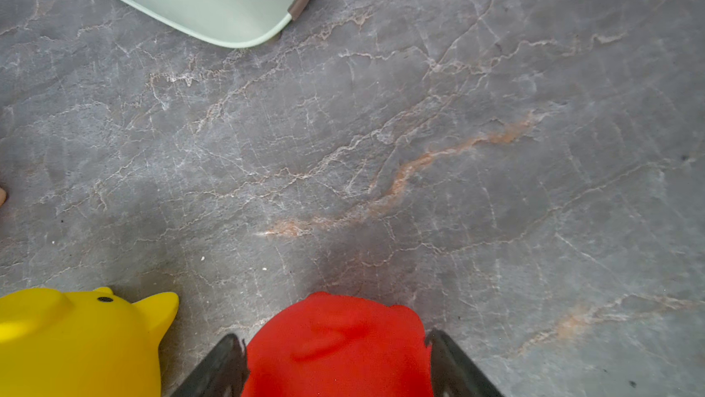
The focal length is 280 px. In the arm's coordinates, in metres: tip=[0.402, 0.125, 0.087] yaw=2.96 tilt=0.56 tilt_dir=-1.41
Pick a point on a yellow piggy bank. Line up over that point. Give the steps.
Yellow piggy bank: pixel (53, 363)
Going straight down, the gripper lands at: (337, 342)
Offset right in the image ≈ -0.131 m
Offset up in the image ≈ -0.023 m
Image right, in the arm's axes = (cos(yaw), sin(yaw)) = (cos(2.96), sin(2.96)) = (-0.984, 0.181)
Image up, in the arm's axes = (-sin(yaw), cos(yaw)) = (-0.181, -0.984)
Move = offset right · image right + offset up · image up = -0.131 · (-0.984, 0.181) + (-0.023) · (-0.181, -0.984) = (0.133, -0.001) m
New position = tip + move = (0.402, 0.125) + (0.133, -0.001) = (0.535, 0.124) m
Distance to move = √(0.133² + (-0.001)²) = 0.133 m
Lined up to begin with (within 0.02 m)? 0.133 ≥ 0.02, so no
